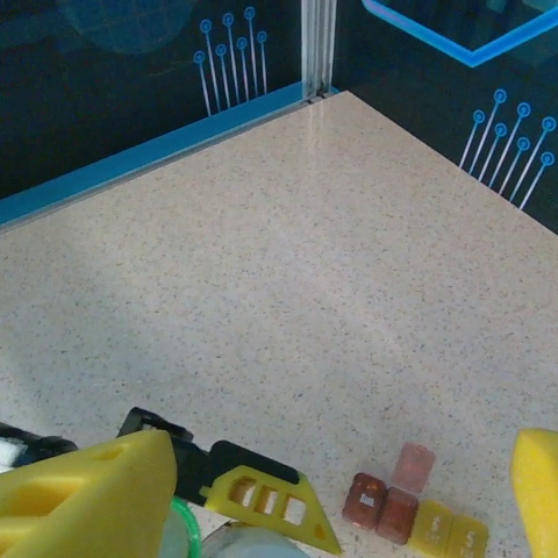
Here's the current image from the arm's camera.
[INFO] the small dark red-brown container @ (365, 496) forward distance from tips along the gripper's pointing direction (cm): 19.1
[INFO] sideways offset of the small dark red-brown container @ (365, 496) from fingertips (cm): right: 2.3
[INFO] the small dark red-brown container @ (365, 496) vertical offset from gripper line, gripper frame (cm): down: 25.3
